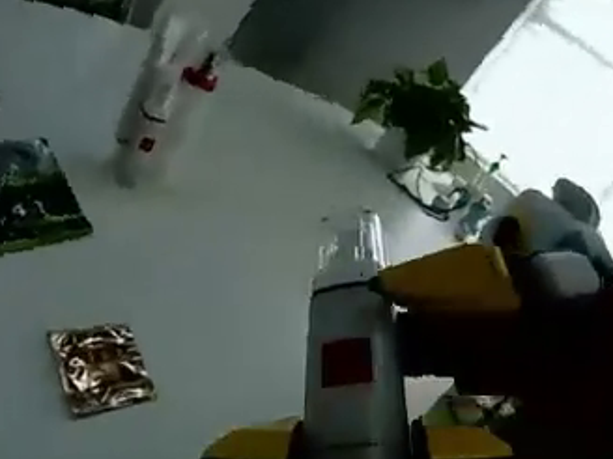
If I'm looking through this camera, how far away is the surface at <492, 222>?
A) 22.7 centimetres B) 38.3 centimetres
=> A
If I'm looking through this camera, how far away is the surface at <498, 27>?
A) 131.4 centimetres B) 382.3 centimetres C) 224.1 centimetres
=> C
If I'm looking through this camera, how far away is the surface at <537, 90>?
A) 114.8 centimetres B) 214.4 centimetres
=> B
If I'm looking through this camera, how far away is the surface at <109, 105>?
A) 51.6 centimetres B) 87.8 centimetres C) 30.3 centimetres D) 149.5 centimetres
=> A
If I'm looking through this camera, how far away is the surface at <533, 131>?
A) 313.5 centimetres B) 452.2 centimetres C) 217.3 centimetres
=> C
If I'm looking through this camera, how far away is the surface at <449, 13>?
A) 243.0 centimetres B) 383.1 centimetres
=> A
